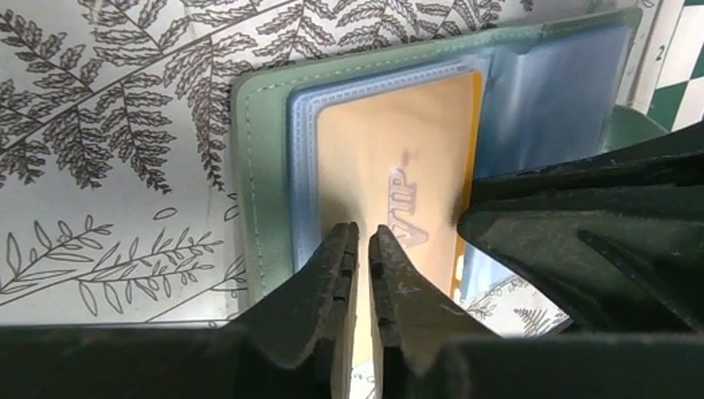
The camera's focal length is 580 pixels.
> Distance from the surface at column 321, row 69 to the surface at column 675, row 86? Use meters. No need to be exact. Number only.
0.21
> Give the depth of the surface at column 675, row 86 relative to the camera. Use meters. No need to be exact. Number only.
0.26
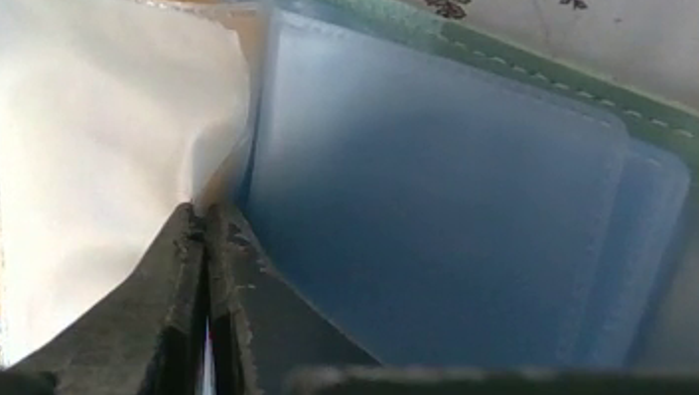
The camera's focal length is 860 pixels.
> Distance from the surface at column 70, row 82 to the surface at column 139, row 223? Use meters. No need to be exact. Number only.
0.03
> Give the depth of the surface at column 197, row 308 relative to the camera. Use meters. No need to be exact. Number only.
0.11
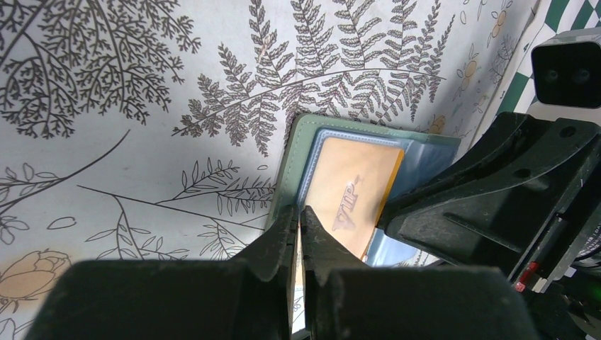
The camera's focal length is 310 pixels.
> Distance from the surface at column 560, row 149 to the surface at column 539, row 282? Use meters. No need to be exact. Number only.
0.07
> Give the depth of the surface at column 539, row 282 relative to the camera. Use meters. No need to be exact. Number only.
0.17
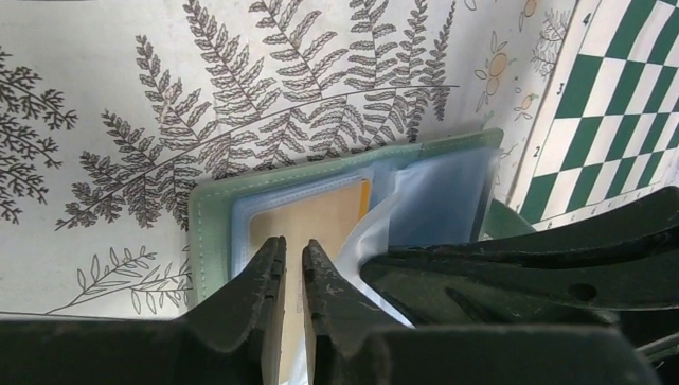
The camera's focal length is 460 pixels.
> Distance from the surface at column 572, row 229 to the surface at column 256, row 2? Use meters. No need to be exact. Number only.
0.15
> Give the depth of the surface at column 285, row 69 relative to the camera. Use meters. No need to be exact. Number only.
0.14
